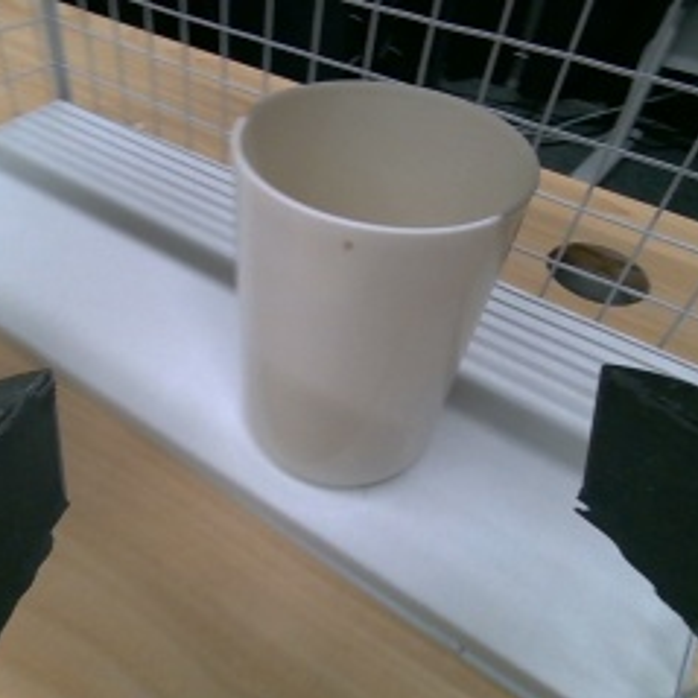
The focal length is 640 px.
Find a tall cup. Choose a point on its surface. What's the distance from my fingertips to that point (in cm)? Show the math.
Where the fingertips would meet: pixel (320, 387), depth ≈ 11.2 cm
Tall cup: pixel (389, 173), depth ≈ 18.8 cm
Ahead = object depth - fingertip depth = 18.8 - 11.2 = 7.6 cm
Right of the fingertips ≈ 2.6 cm
Down from the fingertips ≈ -5.9 cm
Straight-line distance = sqrt(ahead^2 + right^2 + down^2) = sqrt(7.6^2 + 2.6^2 + (-5.9)^2) = 10.0 cm
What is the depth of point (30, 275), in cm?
27.1
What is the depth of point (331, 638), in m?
0.184
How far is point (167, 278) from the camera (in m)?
0.271
